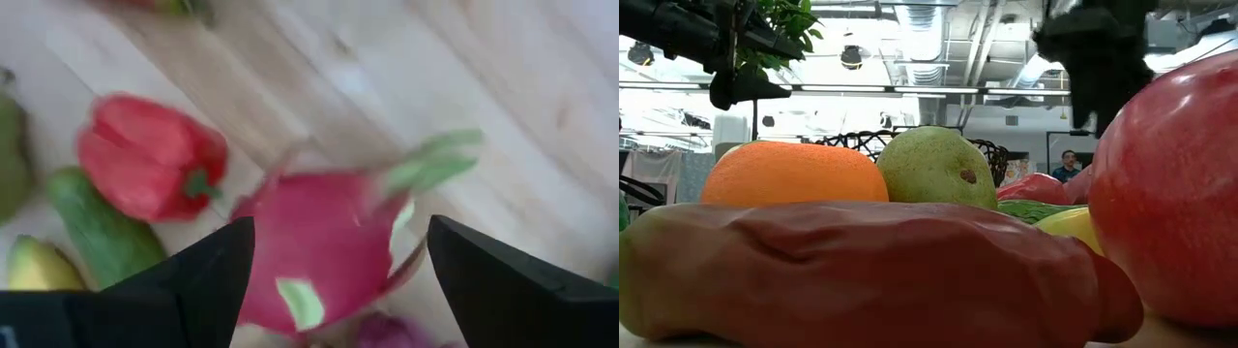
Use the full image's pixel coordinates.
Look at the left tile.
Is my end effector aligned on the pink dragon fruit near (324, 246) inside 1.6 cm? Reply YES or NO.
NO
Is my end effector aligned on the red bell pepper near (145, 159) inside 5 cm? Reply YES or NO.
NO
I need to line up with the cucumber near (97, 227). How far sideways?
14.6 cm left
